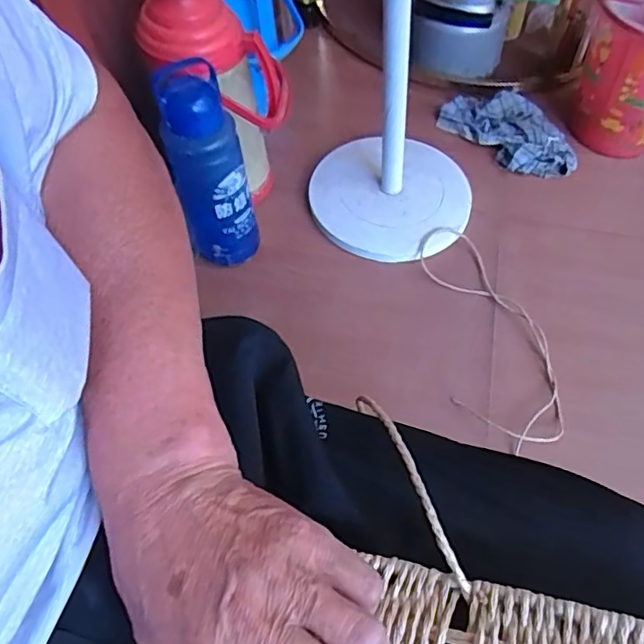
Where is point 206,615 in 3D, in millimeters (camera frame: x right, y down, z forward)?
(-46, 121, 228)

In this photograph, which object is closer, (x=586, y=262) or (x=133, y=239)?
(x=133, y=239)

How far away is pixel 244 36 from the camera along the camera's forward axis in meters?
0.917

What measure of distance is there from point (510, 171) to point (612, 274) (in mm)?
301

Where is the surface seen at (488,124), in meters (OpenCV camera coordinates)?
(0.353, -0.398, 1.187)

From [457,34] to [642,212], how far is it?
20.50 inches

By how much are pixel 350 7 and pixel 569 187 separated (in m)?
0.664

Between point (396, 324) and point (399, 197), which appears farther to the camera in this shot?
point (399, 197)

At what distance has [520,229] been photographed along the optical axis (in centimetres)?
106.0

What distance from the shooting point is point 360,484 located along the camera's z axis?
1.099ft

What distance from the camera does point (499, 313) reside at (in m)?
0.947

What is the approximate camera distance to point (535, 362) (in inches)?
34.98

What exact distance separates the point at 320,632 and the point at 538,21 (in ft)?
4.829

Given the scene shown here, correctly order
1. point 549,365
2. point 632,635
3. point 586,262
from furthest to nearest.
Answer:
point 586,262
point 549,365
point 632,635

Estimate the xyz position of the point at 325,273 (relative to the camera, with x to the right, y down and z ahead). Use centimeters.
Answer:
(1.7, -7.7, 102.4)

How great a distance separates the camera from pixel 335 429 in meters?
0.380

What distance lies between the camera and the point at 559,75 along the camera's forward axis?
1.264m

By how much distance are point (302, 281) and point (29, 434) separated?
0.752 meters

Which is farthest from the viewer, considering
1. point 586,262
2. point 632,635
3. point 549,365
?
point 586,262

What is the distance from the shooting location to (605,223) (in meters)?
1.050

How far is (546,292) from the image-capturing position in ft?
3.231

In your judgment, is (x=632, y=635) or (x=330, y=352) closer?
(x=632, y=635)

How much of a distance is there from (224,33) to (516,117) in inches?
24.44
